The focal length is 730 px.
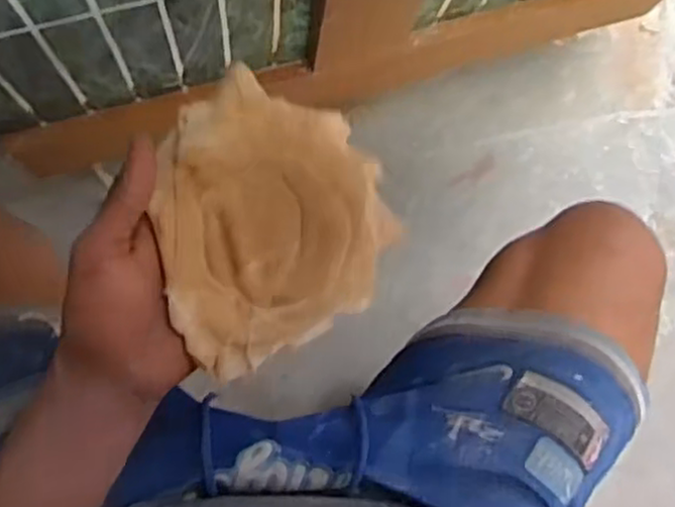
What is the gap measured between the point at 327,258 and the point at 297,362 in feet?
1.517

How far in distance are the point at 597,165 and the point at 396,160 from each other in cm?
27.3

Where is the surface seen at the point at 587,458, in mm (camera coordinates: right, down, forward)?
(200, 164, 583)

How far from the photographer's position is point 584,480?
59.2 cm

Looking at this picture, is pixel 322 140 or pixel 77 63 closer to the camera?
pixel 322 140

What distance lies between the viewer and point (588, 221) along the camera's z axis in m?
0.693

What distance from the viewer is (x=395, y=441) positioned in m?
0.570

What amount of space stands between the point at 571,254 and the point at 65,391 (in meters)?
0.451

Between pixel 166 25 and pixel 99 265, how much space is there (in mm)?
289

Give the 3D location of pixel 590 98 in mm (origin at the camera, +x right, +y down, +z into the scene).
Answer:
(339, -208, 978)

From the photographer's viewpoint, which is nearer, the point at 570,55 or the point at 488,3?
the point at 488,3

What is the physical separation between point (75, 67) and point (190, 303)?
12.67 inches

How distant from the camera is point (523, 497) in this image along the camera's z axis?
22.30 inches

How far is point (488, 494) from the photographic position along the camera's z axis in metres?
0.562

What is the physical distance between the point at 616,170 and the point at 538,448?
503 mm

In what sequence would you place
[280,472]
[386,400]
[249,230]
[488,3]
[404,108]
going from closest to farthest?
[249,230] < [280,472] < [386,400] < [488,3] < [404,108]

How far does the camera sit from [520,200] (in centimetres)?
92.5

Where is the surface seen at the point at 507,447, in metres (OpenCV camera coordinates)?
(0.132, 0.152, 0.568)

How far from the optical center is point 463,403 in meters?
0.592

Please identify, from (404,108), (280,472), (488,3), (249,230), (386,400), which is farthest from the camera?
(404,108)

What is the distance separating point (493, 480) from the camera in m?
0.564

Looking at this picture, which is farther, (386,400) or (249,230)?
(386,400)

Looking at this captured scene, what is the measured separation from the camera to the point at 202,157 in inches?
16.15
